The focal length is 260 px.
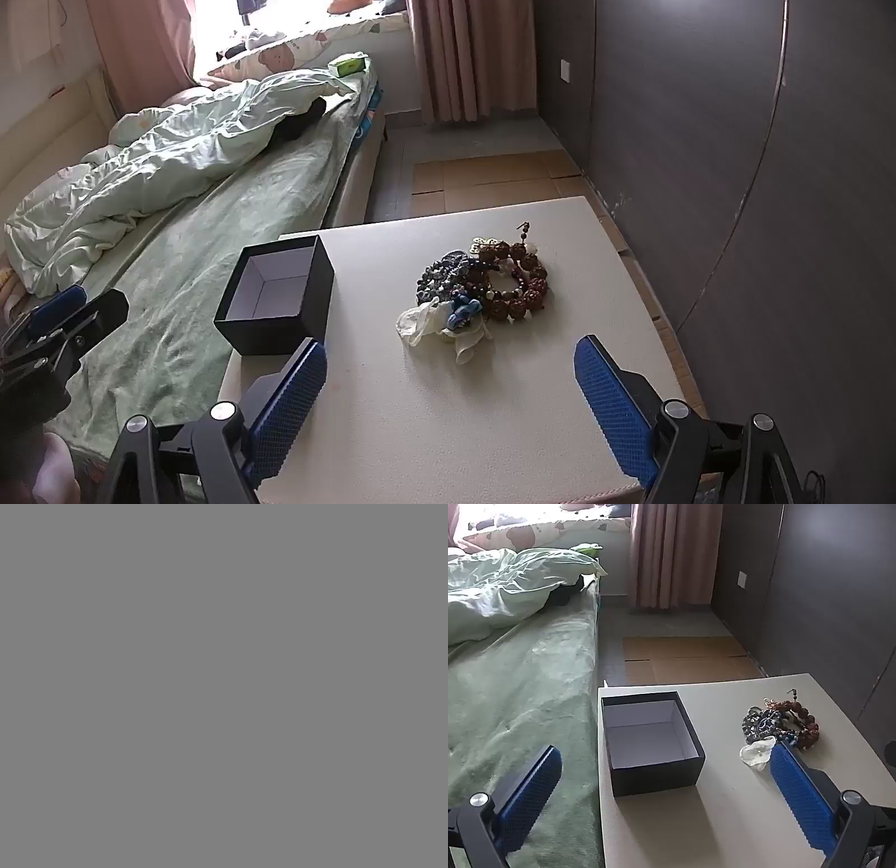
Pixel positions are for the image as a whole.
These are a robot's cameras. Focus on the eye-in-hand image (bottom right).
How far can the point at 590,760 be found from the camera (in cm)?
33.9

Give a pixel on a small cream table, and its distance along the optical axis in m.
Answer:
(730, 825), 0.270 m

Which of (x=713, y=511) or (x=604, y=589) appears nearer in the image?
(x=713, y=511)

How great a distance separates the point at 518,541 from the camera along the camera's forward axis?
1319mm

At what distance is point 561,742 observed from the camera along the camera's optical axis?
1.128ft

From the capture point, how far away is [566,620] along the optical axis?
64.8 centimetres

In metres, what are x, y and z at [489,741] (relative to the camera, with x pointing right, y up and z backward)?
(-0.264, -0.086, -0.311)

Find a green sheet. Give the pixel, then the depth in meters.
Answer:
[473, 701], 0.366 meters

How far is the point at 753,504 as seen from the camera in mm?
1143

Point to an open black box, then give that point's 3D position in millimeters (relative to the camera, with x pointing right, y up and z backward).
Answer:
(651,742), at (-27, -77, -356)

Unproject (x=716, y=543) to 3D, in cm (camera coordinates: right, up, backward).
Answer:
(30.7, 95.3, -156.0)

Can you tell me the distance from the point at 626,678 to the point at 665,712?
33.49 inches

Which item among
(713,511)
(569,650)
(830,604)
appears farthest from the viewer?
(713,511)

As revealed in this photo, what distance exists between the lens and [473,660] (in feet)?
1.495

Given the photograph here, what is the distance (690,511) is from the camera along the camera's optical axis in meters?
1.375

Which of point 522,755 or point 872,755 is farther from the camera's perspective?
point 872,755

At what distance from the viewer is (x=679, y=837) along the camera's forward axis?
0.835ft

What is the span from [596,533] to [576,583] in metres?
0.964

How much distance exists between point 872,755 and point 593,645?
25.26 inches

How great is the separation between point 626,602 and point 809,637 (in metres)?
1.282
